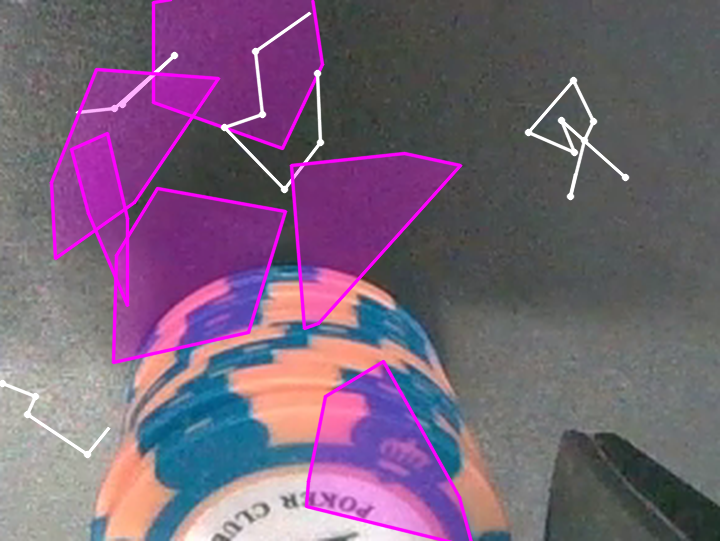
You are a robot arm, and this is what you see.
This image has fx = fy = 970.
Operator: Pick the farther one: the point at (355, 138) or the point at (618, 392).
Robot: The point at (618, 392).
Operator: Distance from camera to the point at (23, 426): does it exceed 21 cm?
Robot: No.
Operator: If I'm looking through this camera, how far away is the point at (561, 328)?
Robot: 12 cm.
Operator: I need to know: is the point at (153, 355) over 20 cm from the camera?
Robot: No.
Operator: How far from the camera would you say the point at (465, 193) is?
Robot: 11 cm.
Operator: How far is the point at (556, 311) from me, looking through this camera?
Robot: 12 cm.
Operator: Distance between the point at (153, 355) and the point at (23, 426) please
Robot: 2 cm.
